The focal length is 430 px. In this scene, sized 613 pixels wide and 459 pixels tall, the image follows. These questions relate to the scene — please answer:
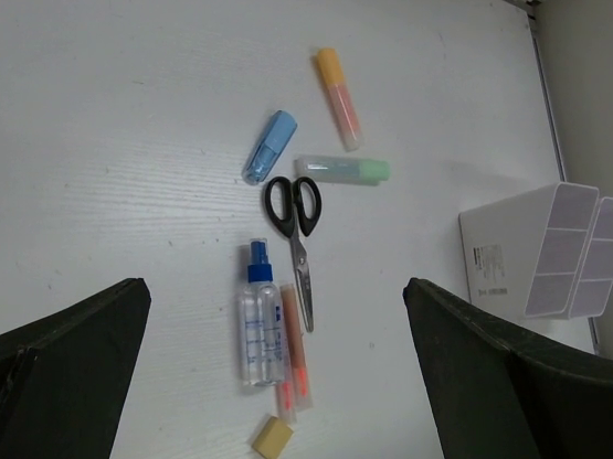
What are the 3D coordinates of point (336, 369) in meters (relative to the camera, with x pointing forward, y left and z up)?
(0.437, -0.030, -0.142)

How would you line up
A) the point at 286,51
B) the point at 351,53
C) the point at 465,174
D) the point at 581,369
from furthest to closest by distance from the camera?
the point at 465,174
the point at 351,53
the point at 286,51
the point at 581,369

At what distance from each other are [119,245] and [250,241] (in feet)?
0.37

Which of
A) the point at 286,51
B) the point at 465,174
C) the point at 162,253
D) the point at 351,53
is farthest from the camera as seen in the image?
the point at 465,174

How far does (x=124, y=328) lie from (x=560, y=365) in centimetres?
11.1

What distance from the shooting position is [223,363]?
0.38 meters

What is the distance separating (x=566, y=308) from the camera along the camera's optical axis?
1.816ft

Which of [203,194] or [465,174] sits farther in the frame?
[465,174]

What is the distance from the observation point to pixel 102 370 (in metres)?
0.11

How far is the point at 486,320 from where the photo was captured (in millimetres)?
103

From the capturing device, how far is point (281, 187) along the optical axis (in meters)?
0.44

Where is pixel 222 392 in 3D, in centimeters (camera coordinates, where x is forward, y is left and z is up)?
(36.9, 7.3, -14.2)

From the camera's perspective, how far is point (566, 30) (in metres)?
0.81

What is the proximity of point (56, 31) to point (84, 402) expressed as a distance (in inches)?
14.10

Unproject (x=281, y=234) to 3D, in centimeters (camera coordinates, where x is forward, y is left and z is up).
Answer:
(43.2, 2.6, -0.5)

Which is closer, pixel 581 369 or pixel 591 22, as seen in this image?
pixel 581 369

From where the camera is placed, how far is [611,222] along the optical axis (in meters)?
0.59

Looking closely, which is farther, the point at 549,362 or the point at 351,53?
the point at 351,53

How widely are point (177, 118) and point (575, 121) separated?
0.74 meters

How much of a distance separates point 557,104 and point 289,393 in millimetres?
757

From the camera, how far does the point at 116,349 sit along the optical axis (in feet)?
0.40

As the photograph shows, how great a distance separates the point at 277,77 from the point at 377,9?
0.687 ft

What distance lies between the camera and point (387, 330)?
0.48m
